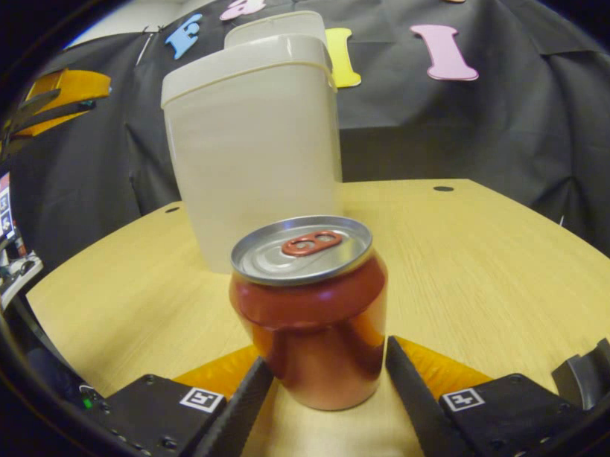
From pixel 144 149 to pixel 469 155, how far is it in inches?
51.06

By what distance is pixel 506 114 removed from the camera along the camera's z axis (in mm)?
447

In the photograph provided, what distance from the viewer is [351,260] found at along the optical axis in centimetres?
8.1

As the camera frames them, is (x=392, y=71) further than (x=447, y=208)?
Yes

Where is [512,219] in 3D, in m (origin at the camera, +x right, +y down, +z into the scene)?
(0.361, -0.024, 0.302)

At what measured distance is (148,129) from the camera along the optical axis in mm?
831

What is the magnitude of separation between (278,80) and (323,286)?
221 mm

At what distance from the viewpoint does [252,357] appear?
11.4cm

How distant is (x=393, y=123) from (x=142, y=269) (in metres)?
0.741

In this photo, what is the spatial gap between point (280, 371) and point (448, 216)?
384mm

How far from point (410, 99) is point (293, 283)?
0.728m

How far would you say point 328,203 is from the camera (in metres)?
0.252

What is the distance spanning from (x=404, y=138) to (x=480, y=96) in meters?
0.308

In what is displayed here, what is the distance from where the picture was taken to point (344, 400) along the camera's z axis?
0.320ft

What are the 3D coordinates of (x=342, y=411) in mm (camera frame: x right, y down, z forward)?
(18, 126, 103)

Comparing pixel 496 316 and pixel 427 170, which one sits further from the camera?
pixel 427 170

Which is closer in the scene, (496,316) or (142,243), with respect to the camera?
(496,316)

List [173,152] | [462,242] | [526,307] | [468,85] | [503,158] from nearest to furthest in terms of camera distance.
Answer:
[526,307] < [173,152] < [462,242] < [468,85] < [503,158]

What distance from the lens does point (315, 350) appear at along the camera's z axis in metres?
0.081

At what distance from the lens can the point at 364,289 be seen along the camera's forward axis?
81 mm

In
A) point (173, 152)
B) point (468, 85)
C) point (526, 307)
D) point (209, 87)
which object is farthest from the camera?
point (468, 85)

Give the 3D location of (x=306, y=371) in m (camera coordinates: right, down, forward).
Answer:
(-0.001, 0.070, 0.087)

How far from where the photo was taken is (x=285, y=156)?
0.227m
